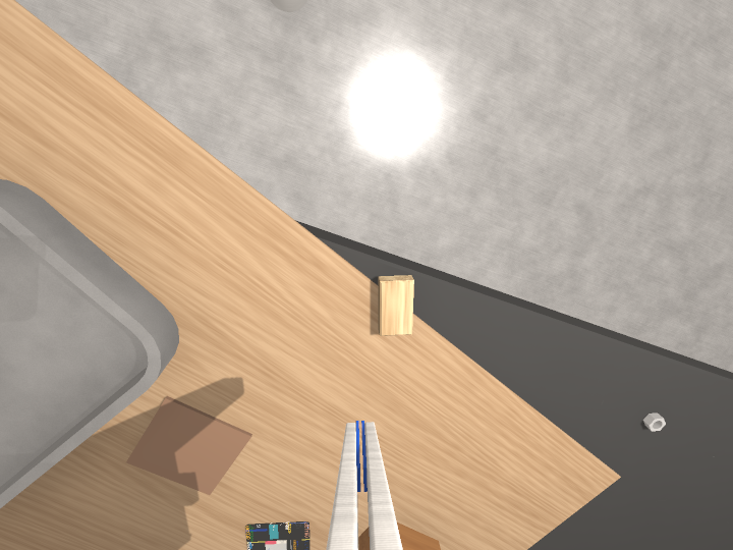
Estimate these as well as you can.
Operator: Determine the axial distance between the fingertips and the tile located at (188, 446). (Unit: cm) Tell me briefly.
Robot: The tile located at (188, 446): 11.5cm.
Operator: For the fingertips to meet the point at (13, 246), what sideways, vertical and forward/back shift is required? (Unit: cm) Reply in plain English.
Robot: 20.4cm to the left, 5.2cm up and 10.5cm forward in the hand's frame.
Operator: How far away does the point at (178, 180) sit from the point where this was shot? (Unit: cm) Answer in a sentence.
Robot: It's roughly 22.7cm from the lens.
